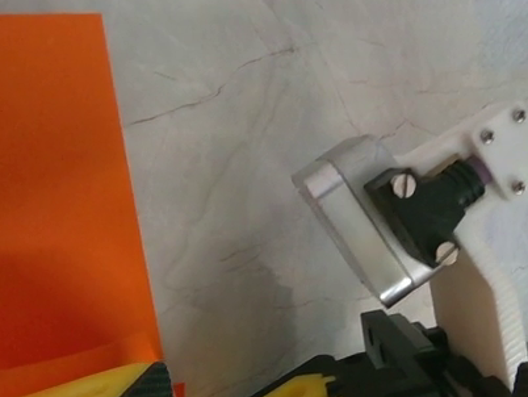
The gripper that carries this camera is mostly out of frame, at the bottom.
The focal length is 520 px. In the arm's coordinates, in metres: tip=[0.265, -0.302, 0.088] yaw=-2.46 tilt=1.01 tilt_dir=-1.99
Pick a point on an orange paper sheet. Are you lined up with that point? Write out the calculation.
Orange paper sheet: pixel (36, 279)
Where the gripper would land if lowered straight down: (129, 326)
Offset right in the image ≈ -0.024 m
Offset up in the image ≈ 0.017 m
Image right, in the arm's axes = (cos(yaw), sin(yaw)) = (cos(-2.46), sin(-2.46)) = (-0.777, -0.630)
Image up, in the arm's axes = (-sin(yaw), cos(yaw)) = (0.630, -0.777)
Move = offset right × image right + offset up × image up = -0.024 × (-0.777, -0.630) + 0.017 × (0.630, -0.777) = (0.029, 0.002) m
Target = tip + move = (0.265, -0.302) + (0.029, 0.002) = (0.294, -0.300) m
Length of the move = √(0.029² + 0.002²) = 0.029 m
Lined up (within 0.02 m)? 0.029 ≥ 0.02, so no
